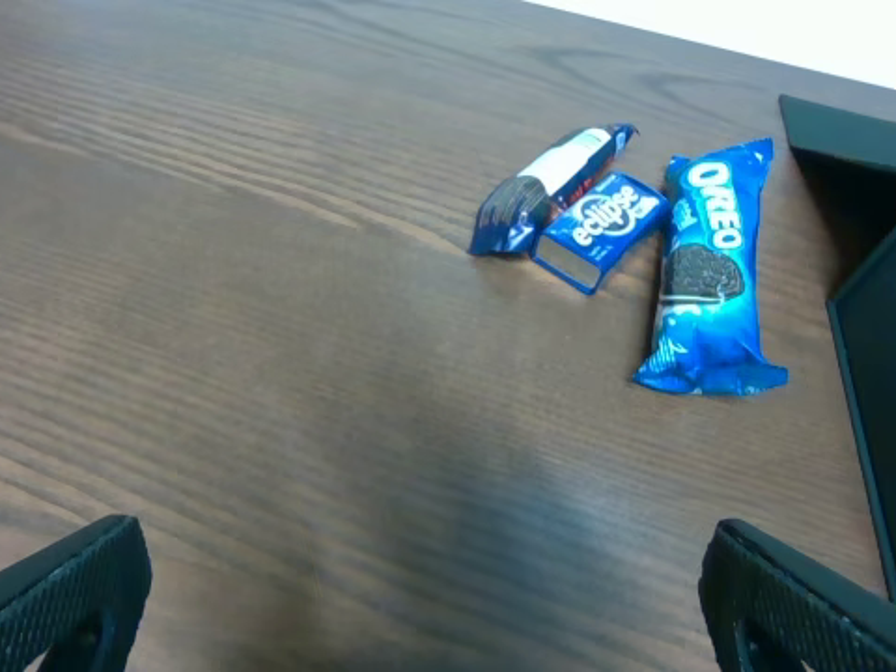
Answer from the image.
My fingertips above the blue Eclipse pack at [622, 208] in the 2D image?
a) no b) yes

a

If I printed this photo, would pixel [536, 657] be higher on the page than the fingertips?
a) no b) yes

a

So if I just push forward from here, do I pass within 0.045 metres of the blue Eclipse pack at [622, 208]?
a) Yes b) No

b

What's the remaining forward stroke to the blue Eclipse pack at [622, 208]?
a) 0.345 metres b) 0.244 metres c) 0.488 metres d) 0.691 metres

b

